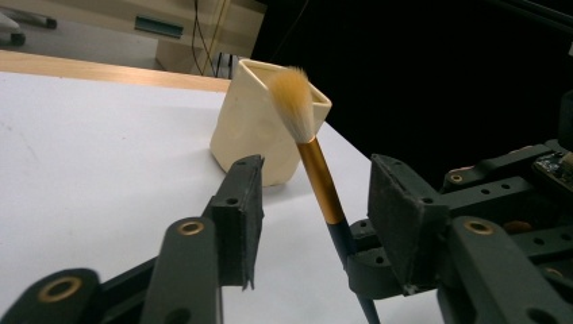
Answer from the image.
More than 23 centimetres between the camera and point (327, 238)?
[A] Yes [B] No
[A]
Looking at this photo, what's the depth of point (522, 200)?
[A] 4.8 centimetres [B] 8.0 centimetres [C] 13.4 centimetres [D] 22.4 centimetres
[C]
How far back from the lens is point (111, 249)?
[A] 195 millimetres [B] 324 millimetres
[A]
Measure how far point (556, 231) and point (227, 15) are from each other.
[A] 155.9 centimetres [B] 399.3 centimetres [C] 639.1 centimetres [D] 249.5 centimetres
[A]
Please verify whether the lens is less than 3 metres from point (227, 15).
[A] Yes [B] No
[A]
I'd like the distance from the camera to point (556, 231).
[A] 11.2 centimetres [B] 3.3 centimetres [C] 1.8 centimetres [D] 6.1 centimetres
[A]
